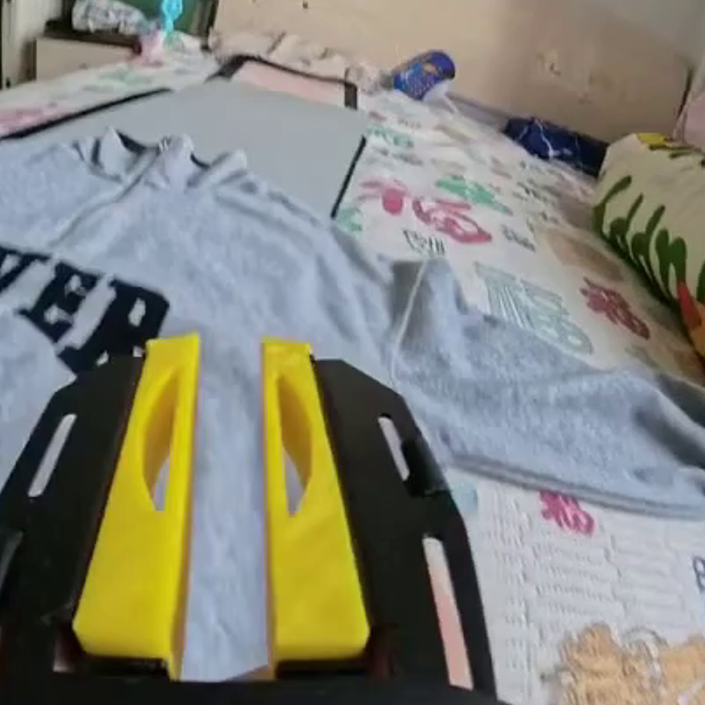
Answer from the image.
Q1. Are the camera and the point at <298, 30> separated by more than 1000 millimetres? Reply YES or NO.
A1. YES

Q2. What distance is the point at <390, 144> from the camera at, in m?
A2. 1.409 metres

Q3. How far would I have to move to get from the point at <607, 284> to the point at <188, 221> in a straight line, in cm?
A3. 88.8 centimetres

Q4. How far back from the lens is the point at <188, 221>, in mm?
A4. 605 millimetres

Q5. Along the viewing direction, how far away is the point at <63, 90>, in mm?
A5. 1166 millimetres

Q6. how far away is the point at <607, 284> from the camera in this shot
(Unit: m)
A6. 1.033 metres

